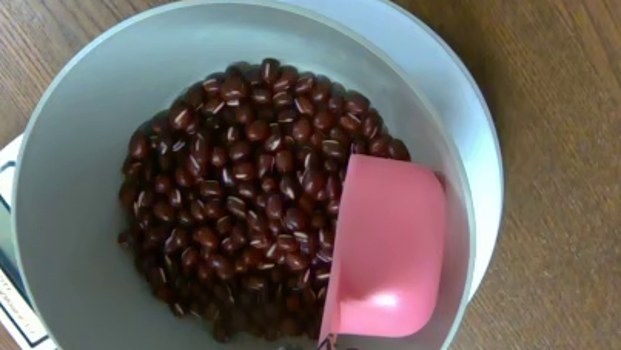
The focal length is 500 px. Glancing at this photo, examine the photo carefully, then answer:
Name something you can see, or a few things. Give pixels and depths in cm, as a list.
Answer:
- white bowl (90, 282): 15.1 cm
- pink scoop (386, 252): 11.8 cm

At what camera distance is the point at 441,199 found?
0.409 ft

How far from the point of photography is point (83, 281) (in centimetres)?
14.9

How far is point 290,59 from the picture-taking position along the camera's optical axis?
15.3 cm

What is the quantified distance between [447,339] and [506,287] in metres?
0.096

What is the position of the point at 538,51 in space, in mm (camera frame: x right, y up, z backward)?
(87, 47, -188)

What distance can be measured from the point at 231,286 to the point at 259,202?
0.031m

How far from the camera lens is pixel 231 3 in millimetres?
115

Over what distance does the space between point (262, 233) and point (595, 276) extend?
14.0 centimetres

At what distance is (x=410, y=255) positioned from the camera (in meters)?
0.119

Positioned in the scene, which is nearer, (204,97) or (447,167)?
(447,167)

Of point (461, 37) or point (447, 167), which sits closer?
point (447, 167)

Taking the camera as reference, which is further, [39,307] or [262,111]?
[262,111]

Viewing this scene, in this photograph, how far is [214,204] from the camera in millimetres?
160

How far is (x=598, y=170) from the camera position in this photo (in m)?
0.192

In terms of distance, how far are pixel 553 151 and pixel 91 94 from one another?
0.165 metres

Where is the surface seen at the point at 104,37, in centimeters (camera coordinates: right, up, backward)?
(-4.8, 3.2, -12.0)

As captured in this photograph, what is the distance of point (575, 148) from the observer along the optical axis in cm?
19.2
